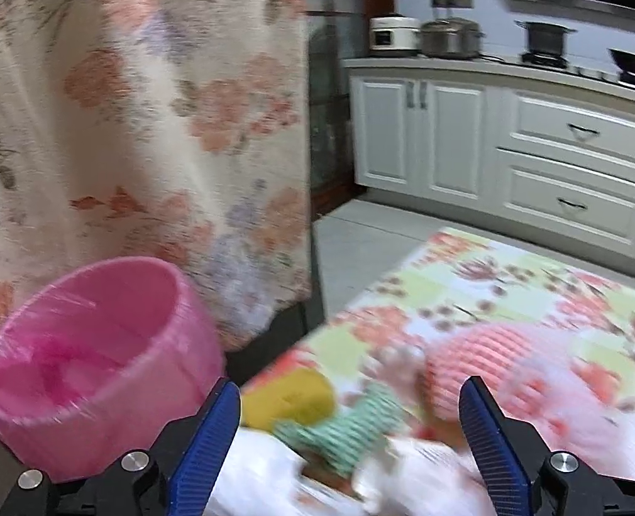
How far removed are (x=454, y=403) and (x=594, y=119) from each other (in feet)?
4.844

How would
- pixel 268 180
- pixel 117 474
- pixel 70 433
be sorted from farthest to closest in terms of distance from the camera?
1. pixel 268 180
2. pixel 70 433
3. pixel 117 474

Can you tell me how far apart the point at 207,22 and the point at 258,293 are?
1.432 ft

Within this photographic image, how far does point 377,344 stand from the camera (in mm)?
352

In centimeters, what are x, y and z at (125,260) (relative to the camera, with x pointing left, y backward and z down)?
(21.7, -40.0, -0.1)

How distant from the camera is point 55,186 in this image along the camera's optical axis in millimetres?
377

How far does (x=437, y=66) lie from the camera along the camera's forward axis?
149.6cm

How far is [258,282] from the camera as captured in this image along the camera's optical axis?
25.71 inches

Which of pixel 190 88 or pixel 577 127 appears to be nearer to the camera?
pixel 190 88

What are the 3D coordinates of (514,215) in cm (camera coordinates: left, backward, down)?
(-87.6, -157.3, -20.2)

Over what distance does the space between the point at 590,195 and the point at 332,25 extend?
1.582 meters

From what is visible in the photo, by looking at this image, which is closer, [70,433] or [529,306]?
[70,433]

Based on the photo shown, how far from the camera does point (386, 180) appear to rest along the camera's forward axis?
6.485 feet

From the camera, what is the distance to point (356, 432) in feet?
0.766

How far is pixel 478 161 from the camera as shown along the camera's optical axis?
62.26 inches

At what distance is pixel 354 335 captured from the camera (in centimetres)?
36.6

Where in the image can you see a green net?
(353,429)

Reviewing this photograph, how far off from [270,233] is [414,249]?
1.133 meters
